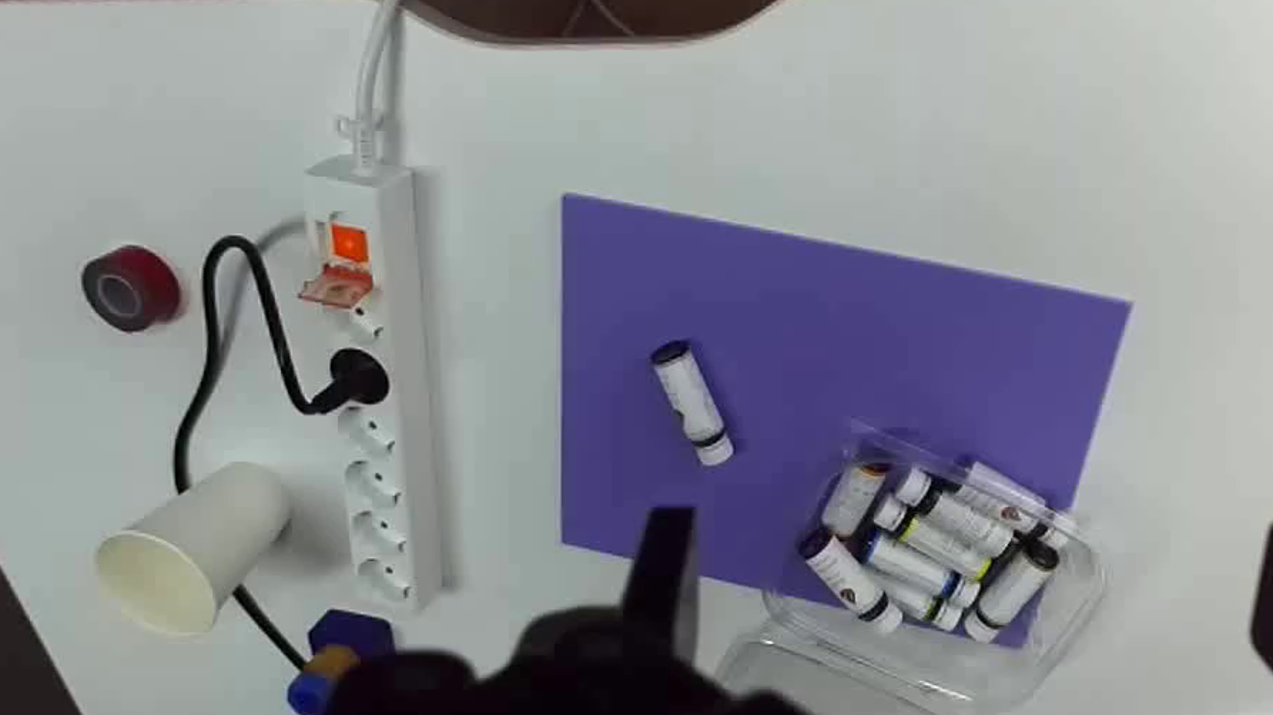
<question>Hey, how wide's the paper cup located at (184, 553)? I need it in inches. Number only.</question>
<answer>3.1</answer>
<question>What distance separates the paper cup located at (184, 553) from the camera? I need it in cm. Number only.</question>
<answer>71.5</answer>
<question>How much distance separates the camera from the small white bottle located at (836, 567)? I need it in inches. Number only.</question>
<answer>25.8</answer>
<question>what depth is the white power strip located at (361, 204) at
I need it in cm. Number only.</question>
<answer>60.0</answer>
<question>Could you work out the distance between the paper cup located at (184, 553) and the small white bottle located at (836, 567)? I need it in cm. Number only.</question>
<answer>44.6</answer>
